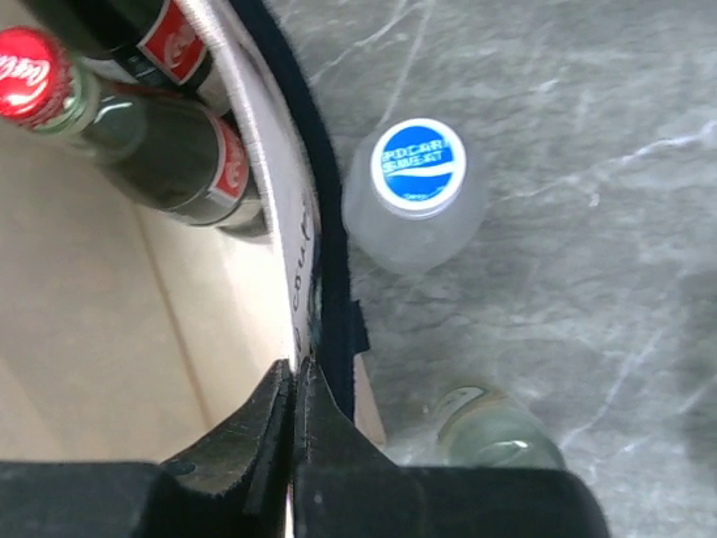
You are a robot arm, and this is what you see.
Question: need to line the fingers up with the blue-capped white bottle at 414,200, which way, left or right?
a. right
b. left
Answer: a

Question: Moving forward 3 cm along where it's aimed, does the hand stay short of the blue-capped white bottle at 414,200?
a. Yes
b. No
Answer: a

